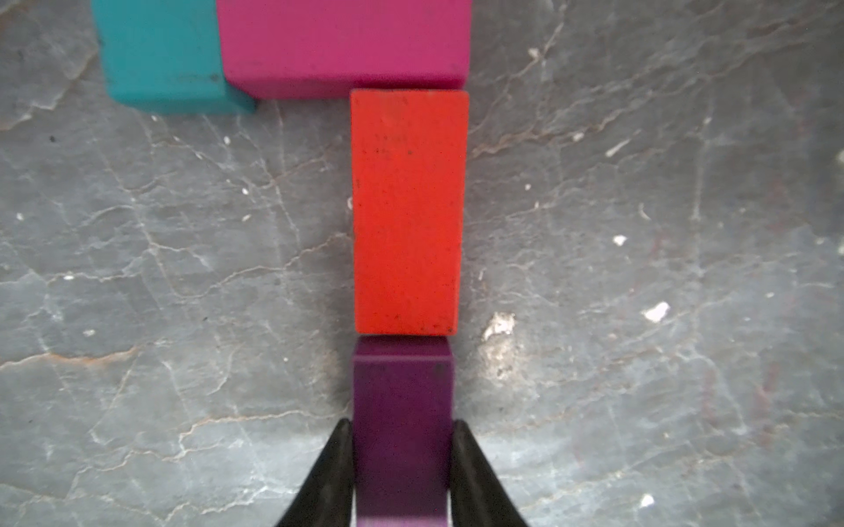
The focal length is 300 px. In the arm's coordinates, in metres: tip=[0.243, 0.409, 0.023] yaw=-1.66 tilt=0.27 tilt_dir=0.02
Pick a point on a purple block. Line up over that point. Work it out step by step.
Purple block: at (401, 401)
Where the gripper would land: (411, 432)
Gap right in the image ≈ -0.002 m
Gap up in the image ≈ 0.018 m
Image right, in the arm's axes = (cos(yaw), sin(yaw)) = (cos(-1.66), sin(-1.66)) = (-0.089, -0.996)
Image up, in the arm's axes = (-sin(yaw), cos(yaw)) = (0.996, -0.089)
Move = gap right × image right + gap up × image up = -0.002 × (-0.089, -0.996) + 0.018 × (0.996, -0.089) = (0.018, 0.000) m
Goal = tip + move = (0.243, 0.409) + (0.018, 0.000) = (0.261, 0.409) m
Distance to move = √(0.018² + 0.000²) = 0.018 m
Lined up to begin with (within 0.02 m)? 0.018 < 0.02, so yes
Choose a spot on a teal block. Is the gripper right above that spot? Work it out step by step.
Teal block: at (160, 55)
Where the gripper would land: (411, 432)
Gap right in the image ≈ -0.061 m
Gap up in the image ≈ 0.101 m
Image right, in the arm's axes = (cos(yaw), sin(yaw)) = (cos(-1.66), sin(-1.66)) = (-0.089, -0.996)
Image up, in the arm's axes = (-sin(yaw), cos(yaw)) = (0.996, -0.089)
Move = gap right × image right + gap up × image up = -0.061 × (-0.089, -0.996) + 0.101 × (0.996, -0.089) = (0.106, 0.052) m
Goal = tip + move = (0.243, 0.409) + (0.106, 0.052) = (0.349, 0.461) m
Distance to move = √(0.106² + 0.052²) = 0.118 m
Lined up (within 0.02 m)? 0.118 ≥ 0.02, so no
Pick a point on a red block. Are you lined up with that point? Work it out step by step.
Red block: at (406, 210)
Where the gripper would land: (411, 432)
Gap right in the image ≈ -0.001 m
Gap up in the image ≈ 0.066 m
Image right, in the arm's axes = (cos(yaw), sin(yaw)) = (cos(-1.66), sin(-1.66)) = (-0.089, -0.996)
Image up, in the arm's axes = (-sin(yaw), cos(yaw)) = (0.996, -0.089)
Move = gap right × image right + gap up × image up = -0.001 × (-0.089, -0.996) + 0.066 × (0.996, -0.089) = (0.066, -0.005) m
Goal = tip + move = (0.243, 0.409) + (0.066, -0.005) = (0.309, 0.404) m
Distance to move = √(0.066² + (-0.005)²) = 0.066 m
Lined up (within 0.02 m)? 0.066 ≥ 0.02, so no
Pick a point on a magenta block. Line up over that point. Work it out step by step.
Magenta block: at (342, 45)
Where the gripper would land: (411, 432)
Gap right in the image ≈ -0.016 m
Gap up in the image ≈ 0.102 m
Image right, in the arm's axes = (cos(yaw), sin(yaw)) = (cos(-1.66), sin(-1.66)) = (-0.089, -0.996)
Image up, in the arm's axes = (-sin(yaw), cos(yaw)) = (0.996, -0.089)
Move = gap right × image right + gap up × image up = -0.016 × (-0.089, -0.996) + 0.102 × (0.996, -0.089) = (0.103, 0.007) m
Goal = tip + move = (0.243, 0.409) + (0.103, 0.007) = (0.346, 0.416) m
Distance to move = √(0.103² + 0.007²) = 0.103 m
Lined up to begin with (within 0.02 m)? 0.103 ≥ 0.02, so no
